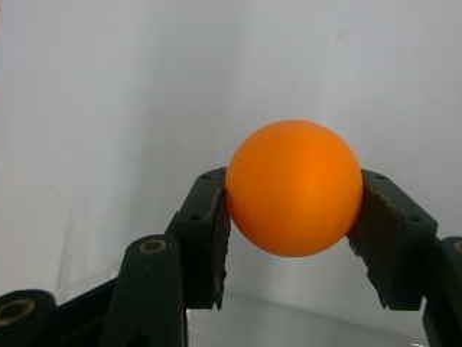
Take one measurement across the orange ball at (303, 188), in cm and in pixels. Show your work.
Physical size ≈ 3.5 cm
Edges: (227, 188), (361, 188)
Size in pixels = 361 - 227 = 134 px
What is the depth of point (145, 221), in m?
0.212
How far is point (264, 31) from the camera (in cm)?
19.6
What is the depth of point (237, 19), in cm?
19.9
